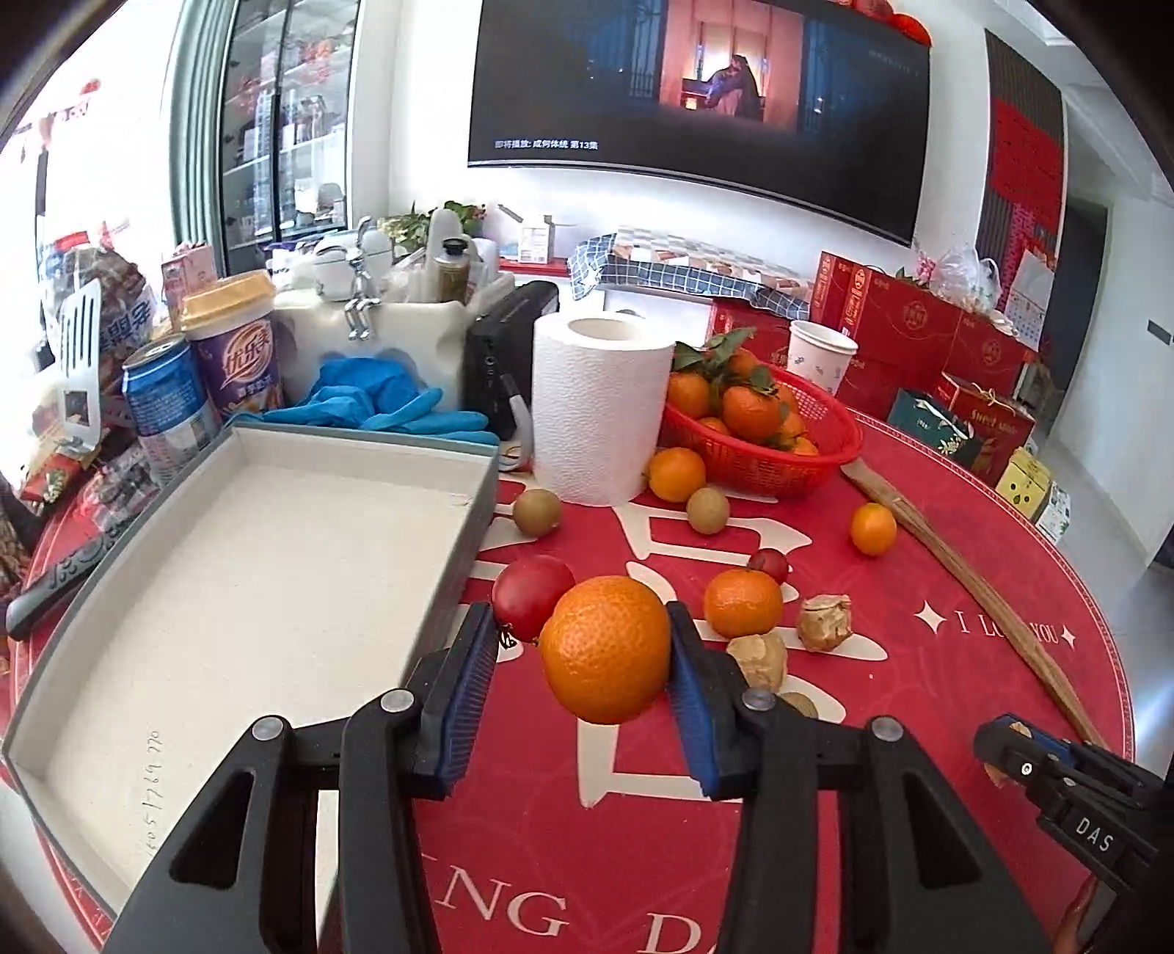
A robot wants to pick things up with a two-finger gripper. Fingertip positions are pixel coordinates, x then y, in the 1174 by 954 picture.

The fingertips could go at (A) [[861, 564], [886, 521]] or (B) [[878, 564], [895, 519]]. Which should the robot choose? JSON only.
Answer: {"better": "A", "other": "slips"}

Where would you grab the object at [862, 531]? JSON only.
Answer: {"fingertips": [[827, 543], [903, 528]]}

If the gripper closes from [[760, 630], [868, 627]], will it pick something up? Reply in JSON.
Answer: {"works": false, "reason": "blocked"}

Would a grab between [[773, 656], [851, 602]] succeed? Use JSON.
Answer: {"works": false, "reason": "blocked"}

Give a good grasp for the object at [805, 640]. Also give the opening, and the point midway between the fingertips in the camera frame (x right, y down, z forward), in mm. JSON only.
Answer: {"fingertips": [[794, 580], [841, 688]], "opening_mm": 65, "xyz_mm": [115, 62, 188]}

